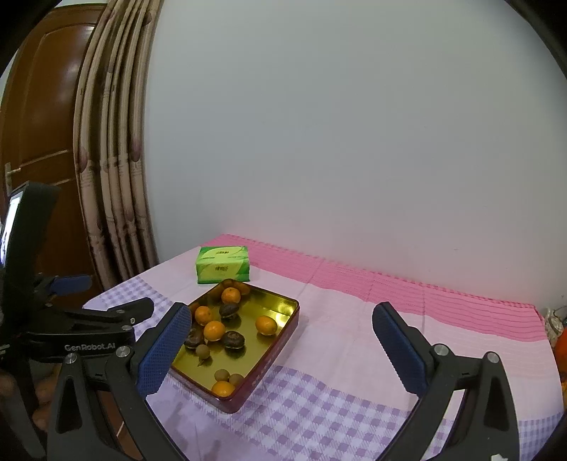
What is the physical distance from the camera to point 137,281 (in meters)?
0.496

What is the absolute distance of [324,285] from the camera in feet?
1.743

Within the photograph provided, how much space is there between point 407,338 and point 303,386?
0.880 feet

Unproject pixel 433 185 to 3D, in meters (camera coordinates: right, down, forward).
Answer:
(0.373, -0.137, 0.434)

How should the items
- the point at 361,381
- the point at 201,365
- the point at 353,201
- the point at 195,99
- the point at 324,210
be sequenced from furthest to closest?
the point at 195,99 → the point at 324,210 → the point at 353,201 → the point at 201,365 → the point at 361,381

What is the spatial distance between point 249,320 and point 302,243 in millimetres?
337

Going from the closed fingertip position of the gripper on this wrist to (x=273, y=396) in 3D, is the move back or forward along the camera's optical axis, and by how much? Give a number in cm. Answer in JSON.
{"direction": "forward", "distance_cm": 12.8}

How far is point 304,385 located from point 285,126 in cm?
62.6

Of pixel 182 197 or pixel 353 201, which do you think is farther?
pixel 182 197

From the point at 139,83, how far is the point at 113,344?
1.367 m

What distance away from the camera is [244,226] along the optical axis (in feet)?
2.558

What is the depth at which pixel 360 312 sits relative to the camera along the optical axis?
0.433 m

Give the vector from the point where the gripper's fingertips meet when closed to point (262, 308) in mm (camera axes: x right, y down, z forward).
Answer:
(-42, 105, 313)

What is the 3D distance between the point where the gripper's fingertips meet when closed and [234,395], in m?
0.185

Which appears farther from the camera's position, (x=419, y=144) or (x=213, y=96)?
(x=213, y=96)

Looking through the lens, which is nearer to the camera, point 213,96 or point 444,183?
point 444,183

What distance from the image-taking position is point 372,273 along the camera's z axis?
58.0 cm

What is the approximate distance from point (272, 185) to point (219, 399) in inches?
23.10

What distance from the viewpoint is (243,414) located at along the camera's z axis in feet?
0.743

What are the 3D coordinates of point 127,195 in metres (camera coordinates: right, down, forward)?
(-0.873, -0.257, 0.982)

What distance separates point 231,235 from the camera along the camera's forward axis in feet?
2.668

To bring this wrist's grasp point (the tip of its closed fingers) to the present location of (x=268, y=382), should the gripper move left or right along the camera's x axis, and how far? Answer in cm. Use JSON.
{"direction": "left", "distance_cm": 2.2}

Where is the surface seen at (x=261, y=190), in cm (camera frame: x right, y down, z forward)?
(-6.7, -16.3, 69.0)

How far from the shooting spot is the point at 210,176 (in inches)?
30.81

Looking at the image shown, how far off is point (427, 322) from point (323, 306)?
0.800ft

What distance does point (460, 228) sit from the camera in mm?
425

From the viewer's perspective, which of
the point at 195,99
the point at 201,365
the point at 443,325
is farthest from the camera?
the point at 195,99
